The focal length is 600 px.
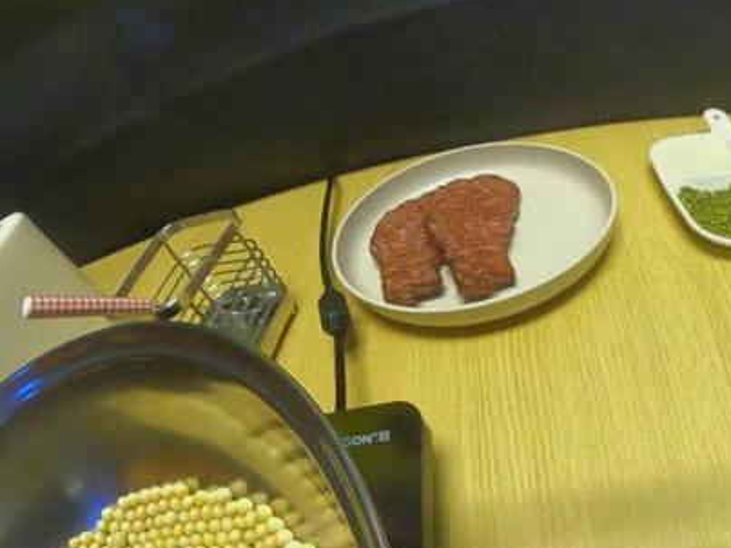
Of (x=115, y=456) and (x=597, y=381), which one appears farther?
(x=597, y=381)

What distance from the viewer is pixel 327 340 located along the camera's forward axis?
0.406m

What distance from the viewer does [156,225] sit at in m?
0.641

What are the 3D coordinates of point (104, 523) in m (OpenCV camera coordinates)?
(-0.115, 0.105, 0.206)

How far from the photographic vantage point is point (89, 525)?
0.685 ft

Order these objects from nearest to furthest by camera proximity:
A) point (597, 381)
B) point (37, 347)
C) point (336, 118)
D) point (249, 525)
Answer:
point (249, 525) < point (597, 381) < point (37, 347) < point (336, 118)

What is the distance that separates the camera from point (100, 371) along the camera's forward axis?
0.200m

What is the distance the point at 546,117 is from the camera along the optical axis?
521 mm

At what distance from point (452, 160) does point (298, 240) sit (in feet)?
0.505

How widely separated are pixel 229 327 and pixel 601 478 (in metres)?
0.271

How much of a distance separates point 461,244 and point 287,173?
26.3cm

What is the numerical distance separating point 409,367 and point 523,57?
331mm

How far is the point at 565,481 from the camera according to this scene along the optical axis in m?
0.258

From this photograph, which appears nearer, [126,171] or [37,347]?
[37,347]

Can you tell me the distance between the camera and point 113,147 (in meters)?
0.569

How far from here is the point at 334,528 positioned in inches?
6.25

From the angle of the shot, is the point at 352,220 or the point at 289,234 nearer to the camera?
the point at 352,220

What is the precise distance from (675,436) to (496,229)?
21.1cm

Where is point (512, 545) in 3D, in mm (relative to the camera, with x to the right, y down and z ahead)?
(67, 145, 242)

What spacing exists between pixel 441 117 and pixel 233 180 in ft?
0.724

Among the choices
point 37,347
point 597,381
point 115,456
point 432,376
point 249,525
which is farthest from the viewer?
point 37,347

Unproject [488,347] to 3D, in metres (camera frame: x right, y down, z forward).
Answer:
(0.075, 0.050, 0.349)

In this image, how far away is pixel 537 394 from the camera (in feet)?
1.008
